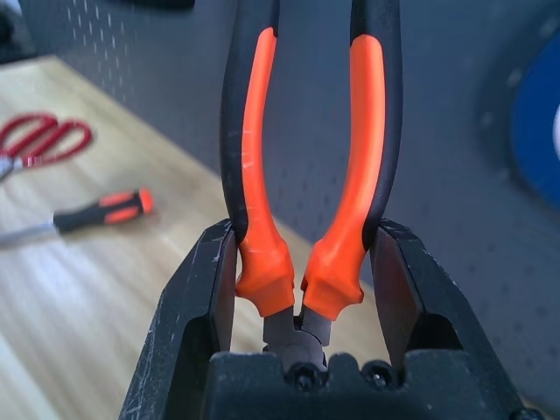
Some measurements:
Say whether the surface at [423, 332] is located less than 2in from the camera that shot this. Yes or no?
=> no
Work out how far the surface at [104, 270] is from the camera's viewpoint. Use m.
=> roughly 0.295m
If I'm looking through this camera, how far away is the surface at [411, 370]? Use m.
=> roughly 0.060m
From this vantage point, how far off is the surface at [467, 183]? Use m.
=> roughly 0.213m
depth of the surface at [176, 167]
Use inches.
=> roughly 15.8in
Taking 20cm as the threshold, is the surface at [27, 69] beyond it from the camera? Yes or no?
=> yes
